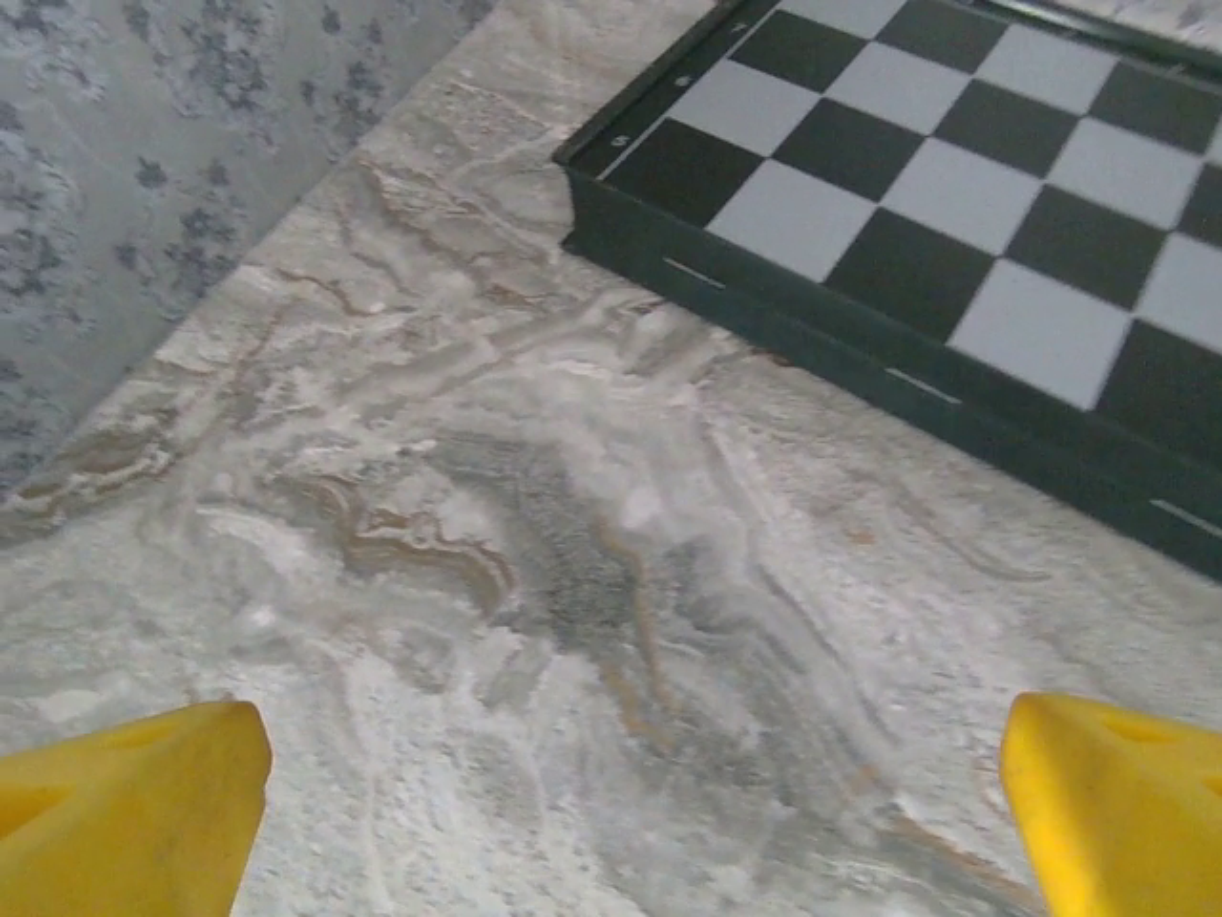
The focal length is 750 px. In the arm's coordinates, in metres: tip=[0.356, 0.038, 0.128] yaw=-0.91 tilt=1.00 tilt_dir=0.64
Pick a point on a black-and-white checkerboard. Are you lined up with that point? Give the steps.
Black-and-white checkerboard: at (955, 213)
Where the gripper would land if lowered straight down: (620, 832)
Error right in the picture ~ 0.103 m
Error up in the picture ~ 0.168 m
Picture right, in the arm's axes = (cos(yaw), sin(yaw)) = (cos(-0.91), sin(-0.91)) = (0.614, -0.790)
Picture up, in the arm's axes = (-sin(yaw), cos(yaw)) = (0.790, 0.614)
Move = error right * picture right + error up * picture up = 0.103 * (0.614, -0.790) + 0.168 * (0.790, 0.614) = (0.196, 0.022) m
Goal = tip + move = (0.356, 0.038) + (0.196, 0.022) = (0.552, 0.060) m
Length of the move = sqrt(0.196**2 + 0.022**2) = 0.197 m
Lined up (within 0.02 m)? 0.197 >= 0.02, so no
